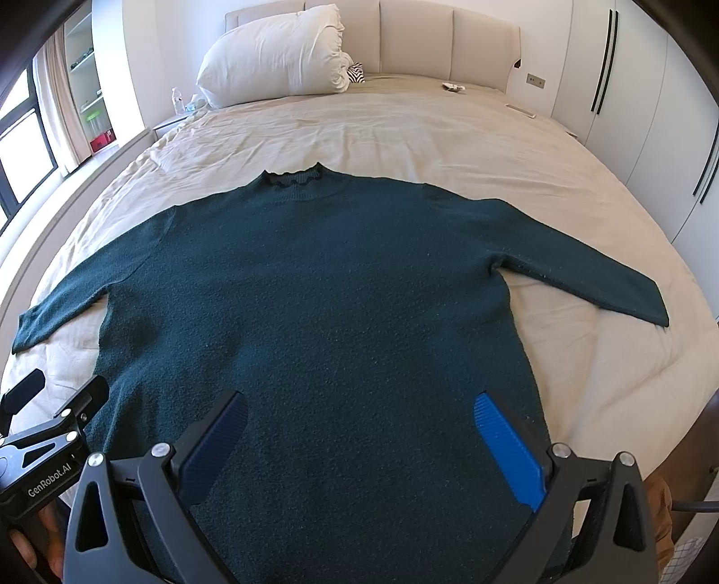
nearer of the dark green sweater at 314,314 and the bed at 404,134 ... dark green sweater
line length the dark green sweater at 314,314 to the bed at 404,134 (inches) ... 21.3
the surface at 336,148 rearward offset from the surface at 277,246 (inches) ... 7.3
the surface at 149,182 or the surface at 218,502 in front ... surface at 218,502
3D distance between the surface at 277,246 and the surface at 149,182 (inches) ... 19.3
depth of the surface at 353,80 (inches) ... 41.3
depth at the surface at 491,196 (inches) ... 15.4
